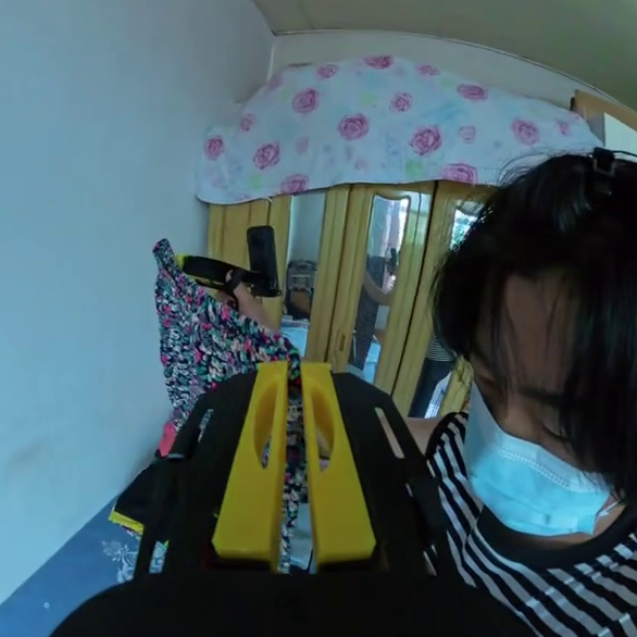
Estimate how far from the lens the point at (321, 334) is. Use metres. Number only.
2.019
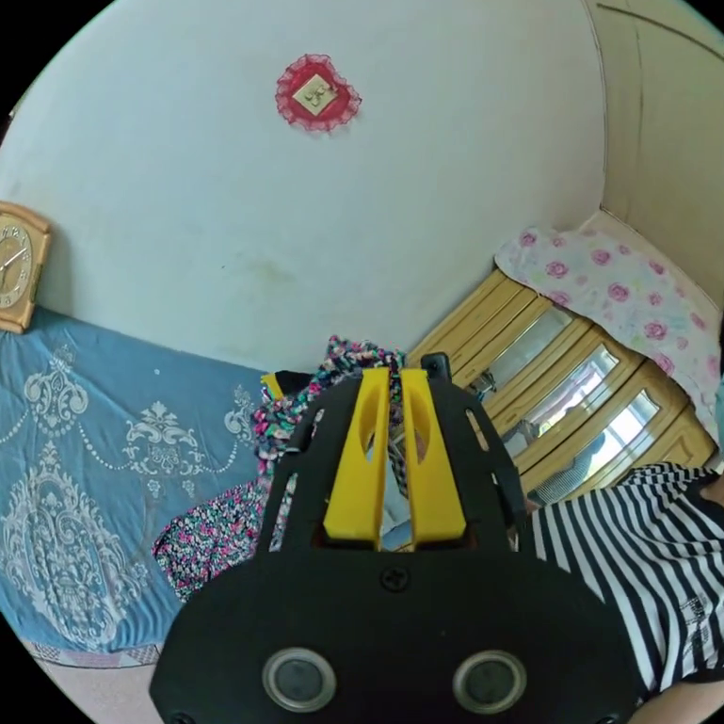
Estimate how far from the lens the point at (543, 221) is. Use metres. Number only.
1.846
